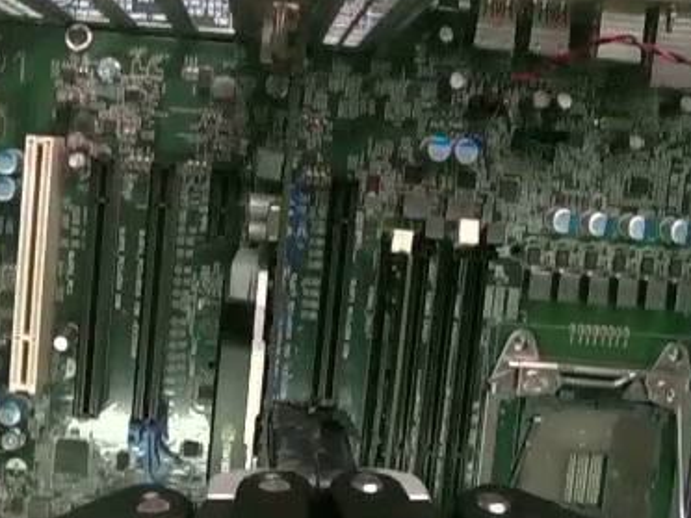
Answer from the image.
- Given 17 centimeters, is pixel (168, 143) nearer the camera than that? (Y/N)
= N
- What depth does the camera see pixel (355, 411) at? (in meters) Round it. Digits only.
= 0.26
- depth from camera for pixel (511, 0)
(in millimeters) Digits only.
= 233
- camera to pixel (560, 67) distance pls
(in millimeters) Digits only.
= 256
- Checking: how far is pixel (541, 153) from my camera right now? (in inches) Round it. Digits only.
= 10
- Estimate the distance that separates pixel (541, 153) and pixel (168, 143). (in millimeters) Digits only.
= 130
